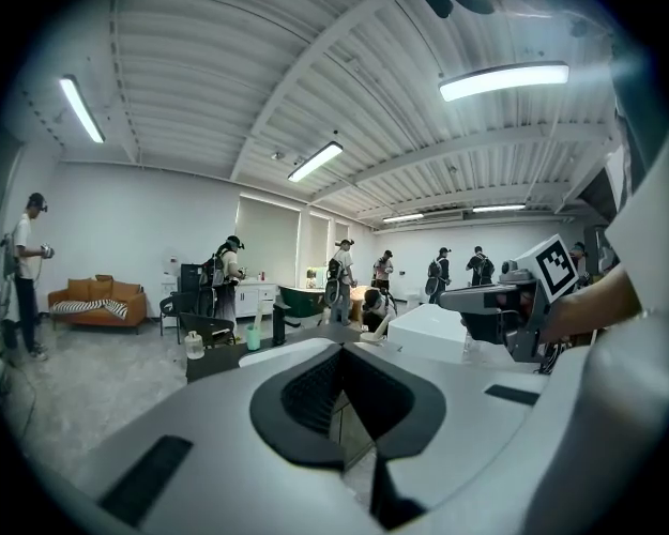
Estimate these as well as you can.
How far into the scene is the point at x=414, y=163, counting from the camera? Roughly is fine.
2.0 metres.
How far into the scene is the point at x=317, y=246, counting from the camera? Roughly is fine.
4.5 metres.
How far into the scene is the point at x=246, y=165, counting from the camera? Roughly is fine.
2.4 metres.
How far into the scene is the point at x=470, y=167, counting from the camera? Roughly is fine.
2.0 metres.
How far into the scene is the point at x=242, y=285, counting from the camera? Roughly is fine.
2.6 metres.
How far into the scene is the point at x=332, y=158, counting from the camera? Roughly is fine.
2.3 metres.
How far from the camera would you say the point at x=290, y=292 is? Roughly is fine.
The depth is 3.2 metres.
